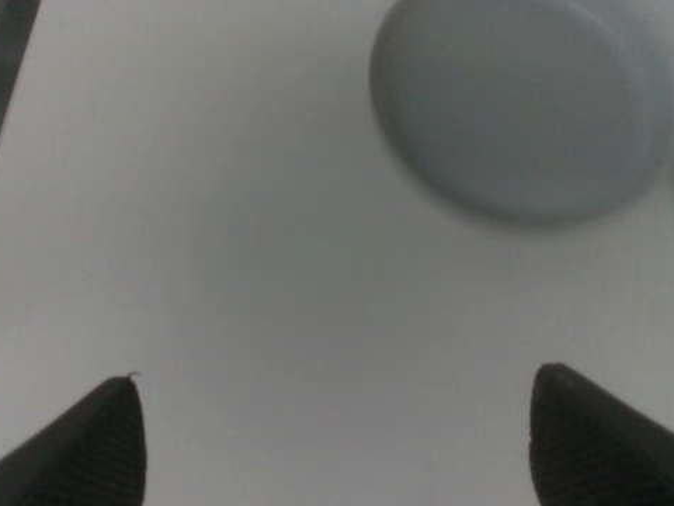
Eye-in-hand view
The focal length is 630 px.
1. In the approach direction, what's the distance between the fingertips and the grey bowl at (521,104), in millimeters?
310 mm.
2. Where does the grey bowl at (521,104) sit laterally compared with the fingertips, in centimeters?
Right by 12.6 cm.
